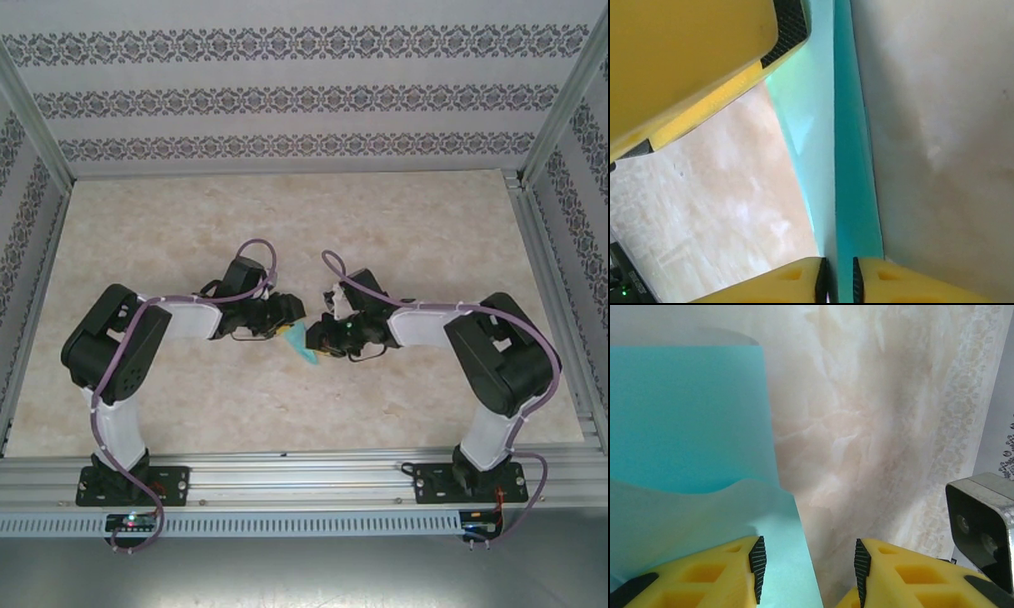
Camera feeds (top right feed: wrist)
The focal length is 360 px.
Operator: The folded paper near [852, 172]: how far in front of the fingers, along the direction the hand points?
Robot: 1.3 cm
